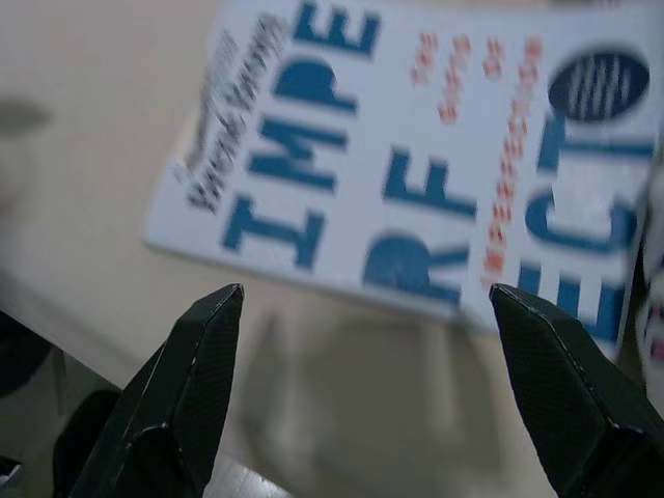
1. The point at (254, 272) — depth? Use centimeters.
17.1
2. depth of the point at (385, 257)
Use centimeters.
16.7
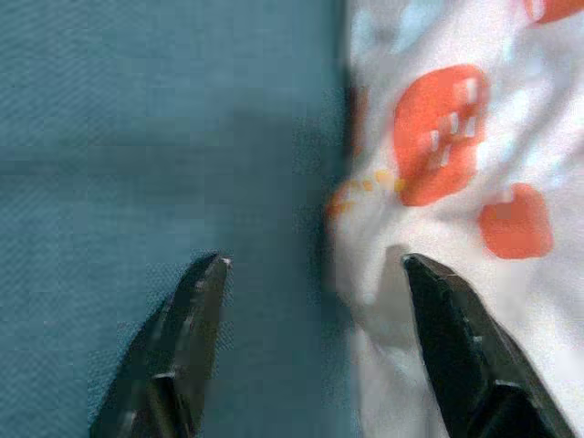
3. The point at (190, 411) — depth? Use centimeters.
7.6
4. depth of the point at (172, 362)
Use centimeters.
7.2
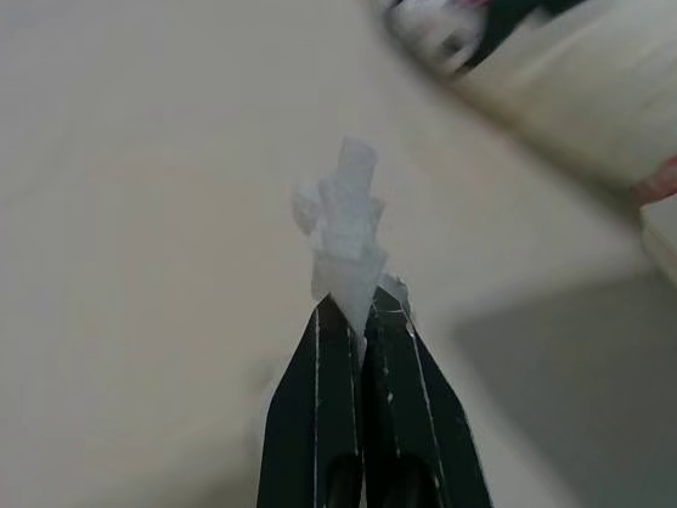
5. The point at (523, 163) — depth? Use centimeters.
37.5
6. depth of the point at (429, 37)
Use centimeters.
39.5
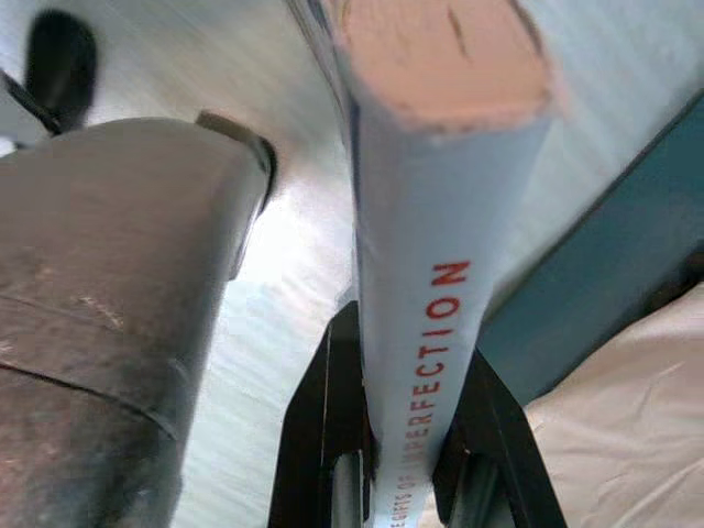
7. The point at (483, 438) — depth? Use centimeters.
6.6
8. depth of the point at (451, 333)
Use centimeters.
5.4
